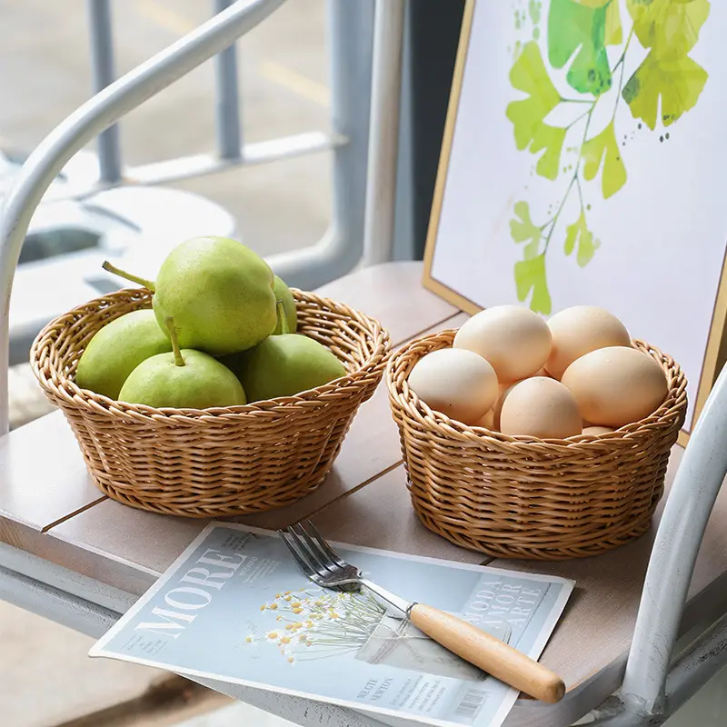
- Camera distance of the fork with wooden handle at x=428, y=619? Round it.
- 87 cm
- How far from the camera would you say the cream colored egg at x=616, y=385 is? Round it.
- 92 cm
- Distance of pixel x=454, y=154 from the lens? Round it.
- 130 cm
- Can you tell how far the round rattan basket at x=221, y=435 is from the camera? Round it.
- 92 cm
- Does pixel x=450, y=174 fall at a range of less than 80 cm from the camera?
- no
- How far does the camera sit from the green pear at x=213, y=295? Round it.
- 95 cm
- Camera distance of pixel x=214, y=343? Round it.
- 96 cm
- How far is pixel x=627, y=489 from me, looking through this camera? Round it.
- 92 cm
